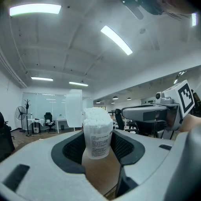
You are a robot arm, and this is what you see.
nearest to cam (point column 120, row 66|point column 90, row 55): point column 90, row 55
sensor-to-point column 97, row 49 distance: 7.3 feet
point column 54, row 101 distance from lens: 10.9 feet
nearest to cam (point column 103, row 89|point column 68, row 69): point column 68, row 69
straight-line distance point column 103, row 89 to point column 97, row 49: 8.4 feet
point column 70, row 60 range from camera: 8.2 feet
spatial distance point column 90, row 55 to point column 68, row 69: 5.3 feet
